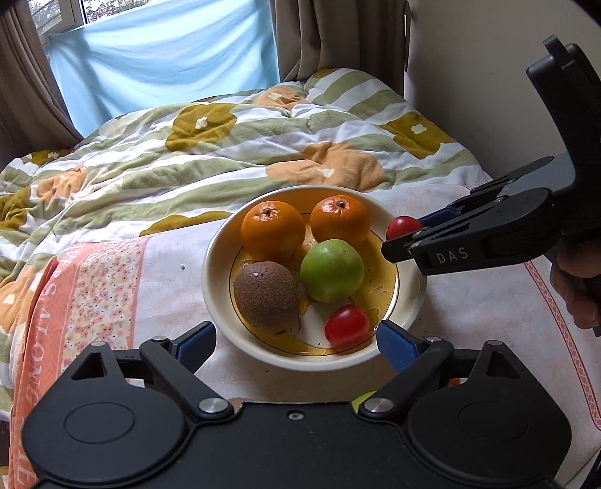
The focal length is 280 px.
width (the green apple) - 5.1 centimeters
required jaw opening for the red tomato @ [347, 325] - 3.5 centimeters
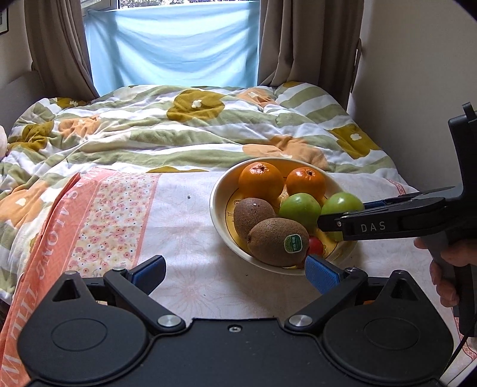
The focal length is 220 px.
width (the brown kiwi @ [279, 242]) - 6.2 centimeters
